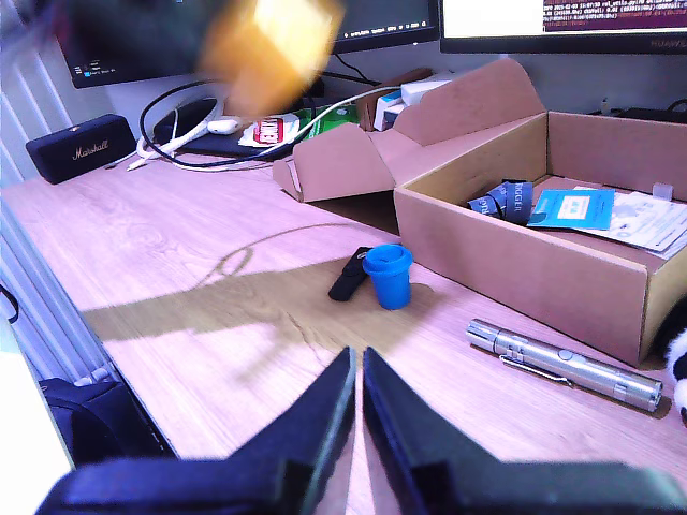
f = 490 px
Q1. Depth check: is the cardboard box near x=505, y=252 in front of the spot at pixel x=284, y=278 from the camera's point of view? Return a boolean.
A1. True

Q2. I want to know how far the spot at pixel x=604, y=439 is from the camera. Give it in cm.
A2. ~25.0 cm.

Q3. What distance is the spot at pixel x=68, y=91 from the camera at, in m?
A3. ~0.941 m.

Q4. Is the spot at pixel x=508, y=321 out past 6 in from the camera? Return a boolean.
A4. True

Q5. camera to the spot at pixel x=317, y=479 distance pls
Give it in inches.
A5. ~2.9 in.

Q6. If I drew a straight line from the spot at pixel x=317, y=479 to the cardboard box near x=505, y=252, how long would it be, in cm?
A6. ~27.6 cm.

